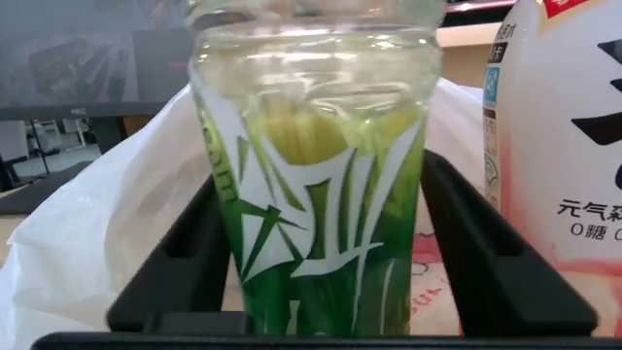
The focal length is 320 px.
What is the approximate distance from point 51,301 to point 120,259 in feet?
0.077

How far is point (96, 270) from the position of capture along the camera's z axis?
11.6 cm

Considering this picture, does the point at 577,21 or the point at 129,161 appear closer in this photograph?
the point at 577,21

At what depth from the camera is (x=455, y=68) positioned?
0.397 m

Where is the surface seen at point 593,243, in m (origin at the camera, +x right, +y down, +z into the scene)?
(0.092, 0.023, 0.104)

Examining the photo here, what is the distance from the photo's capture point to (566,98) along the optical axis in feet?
0.309

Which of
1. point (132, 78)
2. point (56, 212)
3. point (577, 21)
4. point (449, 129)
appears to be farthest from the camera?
point (132, 78)

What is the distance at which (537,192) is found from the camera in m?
0.108

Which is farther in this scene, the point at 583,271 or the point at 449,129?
the point at 449,129

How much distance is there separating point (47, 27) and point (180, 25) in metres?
0.181

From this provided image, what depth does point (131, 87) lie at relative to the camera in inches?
16.54

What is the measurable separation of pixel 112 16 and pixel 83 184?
1.297 feet

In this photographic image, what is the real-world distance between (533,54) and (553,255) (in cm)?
6.9

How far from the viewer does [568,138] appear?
97 mm

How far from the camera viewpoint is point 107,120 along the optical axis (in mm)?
461

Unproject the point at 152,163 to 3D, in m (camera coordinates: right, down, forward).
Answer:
(-0.066, -0.004, 0.132)

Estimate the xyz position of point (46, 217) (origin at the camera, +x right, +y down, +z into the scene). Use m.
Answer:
(-0.096, 0.016, 0.115)

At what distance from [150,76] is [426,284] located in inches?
15.93

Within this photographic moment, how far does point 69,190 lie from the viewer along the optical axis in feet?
0.400

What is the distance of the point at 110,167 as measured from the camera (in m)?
0.125

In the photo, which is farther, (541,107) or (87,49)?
(87,49)

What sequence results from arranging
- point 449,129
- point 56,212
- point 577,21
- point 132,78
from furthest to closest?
point 132,78 > point 449,129 > point 56,212 > point 577,21

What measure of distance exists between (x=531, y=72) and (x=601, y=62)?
16 millimetres
